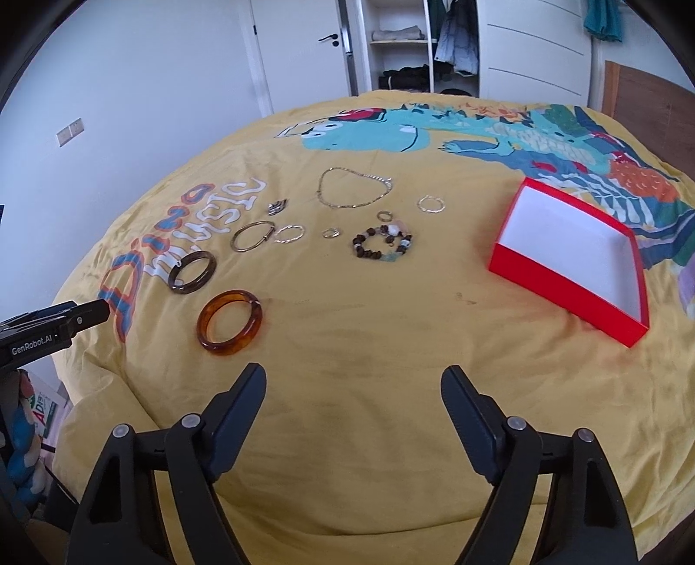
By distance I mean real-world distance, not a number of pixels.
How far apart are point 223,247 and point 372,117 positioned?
0.645 m

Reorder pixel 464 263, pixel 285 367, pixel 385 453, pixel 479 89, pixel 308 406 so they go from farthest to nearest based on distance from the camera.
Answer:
pixel 479 89 → pixel 464 263 → pixel 285 367 → pixel 308 406 → pixel 385 453

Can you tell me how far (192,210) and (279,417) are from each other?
1.468 ft

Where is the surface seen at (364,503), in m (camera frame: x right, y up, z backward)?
(0.007, -0.141, -0.143)

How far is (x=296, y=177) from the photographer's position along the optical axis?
0.460 meters

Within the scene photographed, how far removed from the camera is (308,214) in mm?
371

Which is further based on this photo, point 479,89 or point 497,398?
point 479,89

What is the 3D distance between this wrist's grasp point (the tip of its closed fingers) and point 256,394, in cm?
5.1

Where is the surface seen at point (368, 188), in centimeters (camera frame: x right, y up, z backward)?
(2.3, 17.0, -39.8)

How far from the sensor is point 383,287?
0.869ft

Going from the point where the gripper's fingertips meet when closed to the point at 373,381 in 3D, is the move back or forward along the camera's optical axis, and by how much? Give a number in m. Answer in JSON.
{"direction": "forward", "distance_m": 0.074}

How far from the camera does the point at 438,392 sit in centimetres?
19.0

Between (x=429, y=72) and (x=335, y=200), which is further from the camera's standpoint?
(x=429, y=72)

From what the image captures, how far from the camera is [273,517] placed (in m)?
0.138

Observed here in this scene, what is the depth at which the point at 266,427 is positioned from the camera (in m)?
0.183

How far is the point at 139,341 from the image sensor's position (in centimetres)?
24.4

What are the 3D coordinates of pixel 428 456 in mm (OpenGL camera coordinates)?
(53, -113, -159)

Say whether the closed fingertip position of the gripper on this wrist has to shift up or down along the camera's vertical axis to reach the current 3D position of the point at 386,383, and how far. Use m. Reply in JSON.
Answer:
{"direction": "down", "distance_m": 0.032}

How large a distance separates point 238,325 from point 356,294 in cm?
12.2

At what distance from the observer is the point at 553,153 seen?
18.32 inches

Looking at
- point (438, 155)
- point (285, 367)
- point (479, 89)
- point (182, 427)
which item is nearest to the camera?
point (182, 427)

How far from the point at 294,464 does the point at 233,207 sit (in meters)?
0.418

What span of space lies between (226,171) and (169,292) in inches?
15.76

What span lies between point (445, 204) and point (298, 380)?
11.95 inches

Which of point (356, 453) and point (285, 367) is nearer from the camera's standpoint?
point (356, 453)

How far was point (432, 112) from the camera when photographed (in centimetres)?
70.8

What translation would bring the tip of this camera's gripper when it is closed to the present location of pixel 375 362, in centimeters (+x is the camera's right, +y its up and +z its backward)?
(1.6, -1.7, -8.4)
